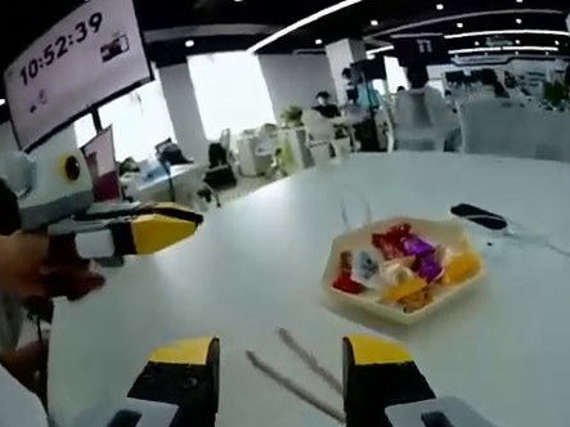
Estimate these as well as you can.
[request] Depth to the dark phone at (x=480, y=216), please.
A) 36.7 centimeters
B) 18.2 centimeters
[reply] A
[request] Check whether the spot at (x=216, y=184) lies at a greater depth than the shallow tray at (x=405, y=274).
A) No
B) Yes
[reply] B
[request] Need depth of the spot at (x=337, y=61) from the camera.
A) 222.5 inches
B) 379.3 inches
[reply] A
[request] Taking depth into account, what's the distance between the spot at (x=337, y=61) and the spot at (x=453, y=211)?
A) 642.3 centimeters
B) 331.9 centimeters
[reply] A
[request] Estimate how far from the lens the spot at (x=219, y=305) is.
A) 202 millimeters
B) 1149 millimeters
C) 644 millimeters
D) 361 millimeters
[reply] D
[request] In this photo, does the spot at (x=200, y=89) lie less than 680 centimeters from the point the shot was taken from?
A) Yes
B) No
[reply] A
